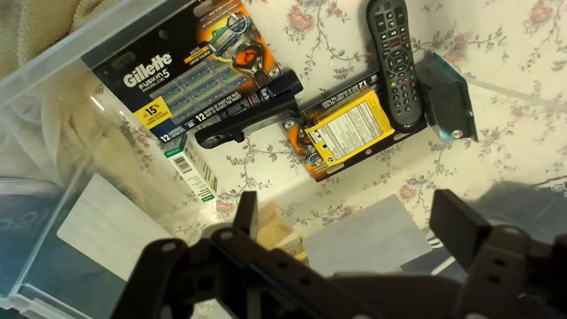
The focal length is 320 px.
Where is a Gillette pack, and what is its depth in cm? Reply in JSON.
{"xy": [177, 75], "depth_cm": 41.9}
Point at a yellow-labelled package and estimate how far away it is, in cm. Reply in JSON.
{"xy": [350, 126], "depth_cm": 46.6}
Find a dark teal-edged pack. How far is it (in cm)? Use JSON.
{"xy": [448, 97], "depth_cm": 41.0}
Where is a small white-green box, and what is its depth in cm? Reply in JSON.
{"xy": [190, 170], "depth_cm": 48.1}
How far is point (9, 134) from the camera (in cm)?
41.2
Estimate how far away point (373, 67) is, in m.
0.47
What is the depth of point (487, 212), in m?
0.62
